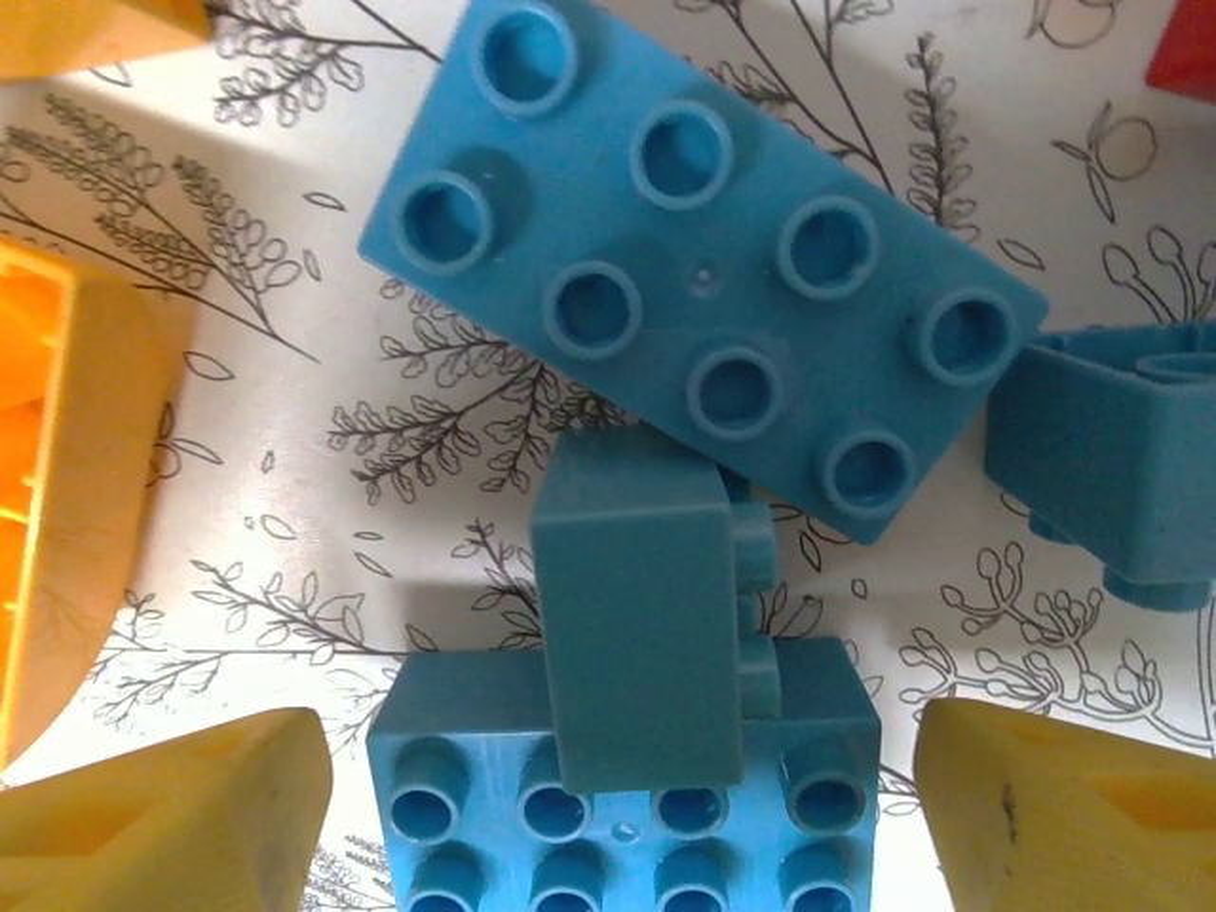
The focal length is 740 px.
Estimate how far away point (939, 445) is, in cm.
7.7
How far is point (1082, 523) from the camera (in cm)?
7.7
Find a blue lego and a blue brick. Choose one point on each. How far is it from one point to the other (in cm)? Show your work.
Blue lego: at (1104, 413), depth ≈ 7.2 cm
Blue brick: at (584, 194), depth ≈ 7.1 cm
Gap in the image plane ≈ 5.5 cm
Depth gap = 7.2 − 7.1 = 0.1 cm
Distance = √(gap in the image plane² + depth gap²) = √(5.5² + 0.1²) = 5.5 cm
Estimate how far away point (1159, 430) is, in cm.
6.5
